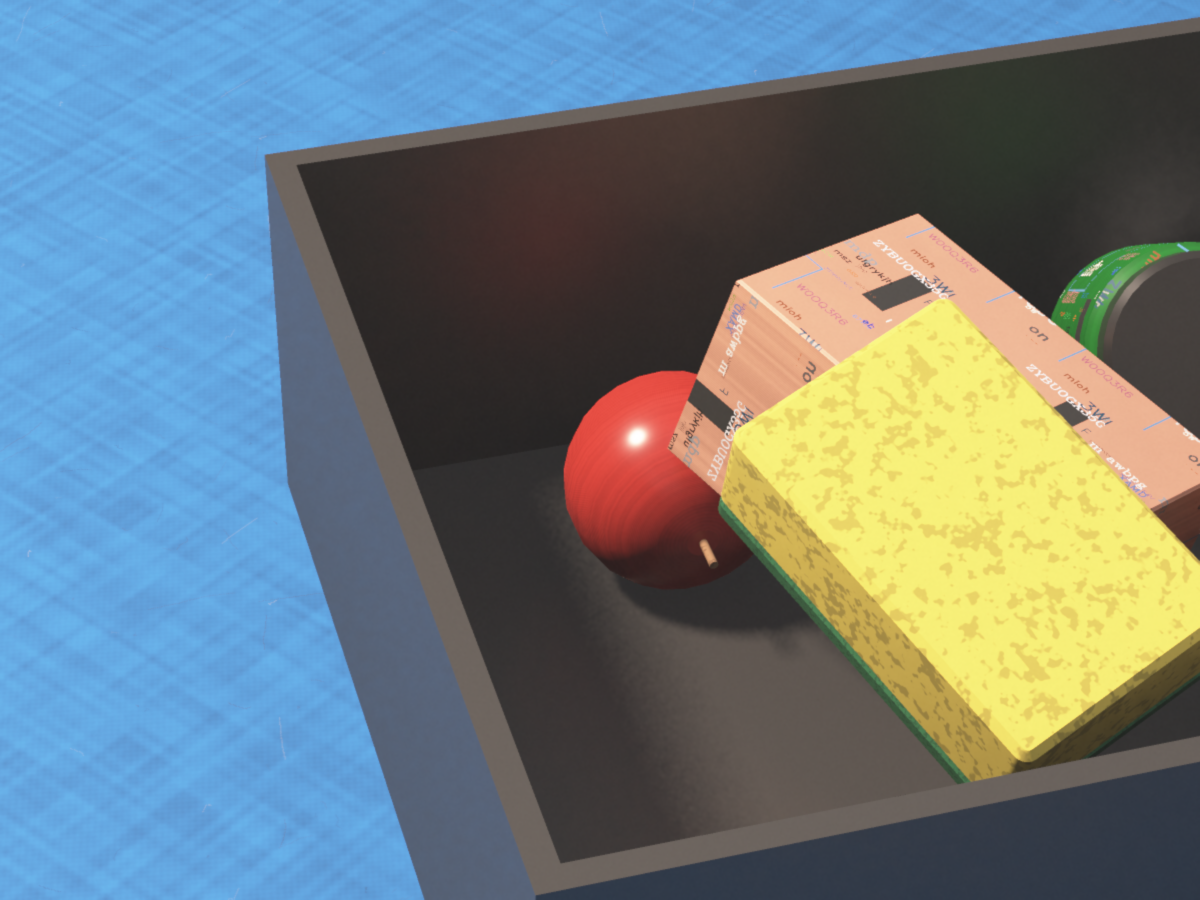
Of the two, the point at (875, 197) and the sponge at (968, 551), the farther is the point at (875, 197).
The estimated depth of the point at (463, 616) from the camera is 76 centimeters.
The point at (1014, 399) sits 78 centimeters from the camera.
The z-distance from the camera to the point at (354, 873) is 86 centimeters.
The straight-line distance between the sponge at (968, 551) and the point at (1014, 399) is 4 centimeters.
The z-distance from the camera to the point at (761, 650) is 92 centimeters.
